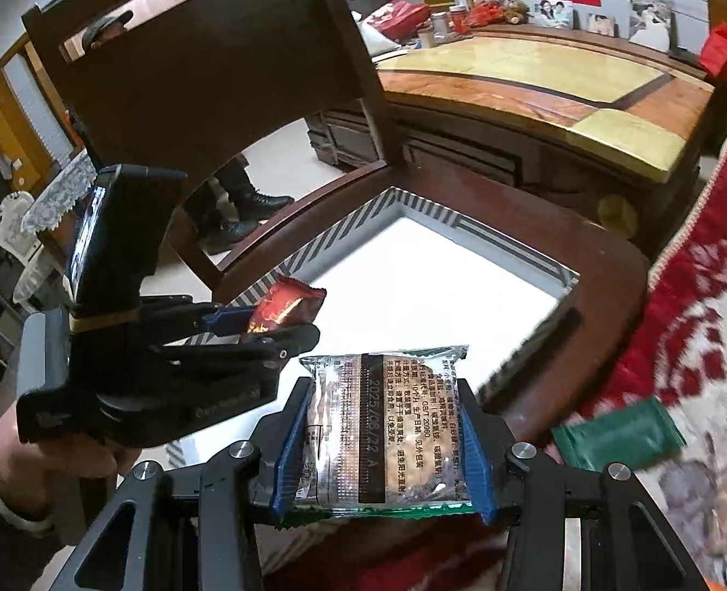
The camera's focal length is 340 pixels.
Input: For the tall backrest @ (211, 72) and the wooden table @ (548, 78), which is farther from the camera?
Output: The wooden table
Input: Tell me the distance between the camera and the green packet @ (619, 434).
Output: 15.8 centimetres
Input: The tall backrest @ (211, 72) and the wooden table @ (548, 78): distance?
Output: 66.3 centimetres
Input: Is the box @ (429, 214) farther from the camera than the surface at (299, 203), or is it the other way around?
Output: The surface at (299, 203)
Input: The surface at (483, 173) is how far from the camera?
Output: 66.5 centimetres
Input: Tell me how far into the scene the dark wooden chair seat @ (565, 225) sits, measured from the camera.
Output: 28.7 centimetres
